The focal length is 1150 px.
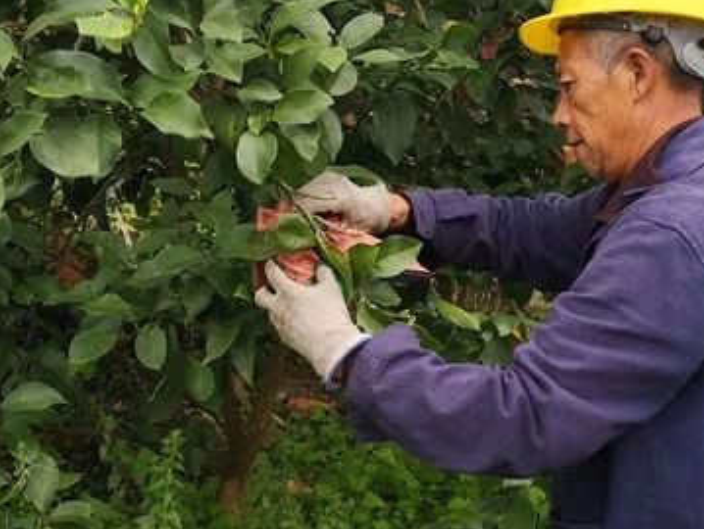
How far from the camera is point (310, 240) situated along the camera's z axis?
143 cm

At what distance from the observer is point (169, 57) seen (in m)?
1.39

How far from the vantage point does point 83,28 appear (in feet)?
4.25

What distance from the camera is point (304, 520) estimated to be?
2.47m

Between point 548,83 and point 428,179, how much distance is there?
29cm

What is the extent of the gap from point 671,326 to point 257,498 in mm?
1367

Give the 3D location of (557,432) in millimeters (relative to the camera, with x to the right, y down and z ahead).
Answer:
(233, 190, 1281)

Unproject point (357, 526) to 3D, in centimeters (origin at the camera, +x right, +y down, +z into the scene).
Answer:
(1, 58, 252)

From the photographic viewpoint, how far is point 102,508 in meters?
1.77

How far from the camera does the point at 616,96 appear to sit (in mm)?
1509

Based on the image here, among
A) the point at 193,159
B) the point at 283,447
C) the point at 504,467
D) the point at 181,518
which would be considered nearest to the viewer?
the point at 504,467

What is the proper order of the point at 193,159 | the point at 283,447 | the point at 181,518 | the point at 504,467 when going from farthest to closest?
1. the point at 283,447
2. the point at 181,518
3. the point at 193,159
4. the point at 504,467

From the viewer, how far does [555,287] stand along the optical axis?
1.93 m

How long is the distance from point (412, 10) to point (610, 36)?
0.64 m

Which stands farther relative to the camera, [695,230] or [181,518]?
[181,518]

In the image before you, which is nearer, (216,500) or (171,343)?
(171,343)

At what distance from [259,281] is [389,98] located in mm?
509

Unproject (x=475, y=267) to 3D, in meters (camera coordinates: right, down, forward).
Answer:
(0.20, 0.01, 1.89)

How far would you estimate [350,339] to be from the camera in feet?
4.47

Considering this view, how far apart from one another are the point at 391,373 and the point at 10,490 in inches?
26.3

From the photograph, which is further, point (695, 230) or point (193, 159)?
point (193, 159)

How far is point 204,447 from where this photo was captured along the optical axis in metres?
2.29

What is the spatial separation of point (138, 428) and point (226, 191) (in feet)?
2.92
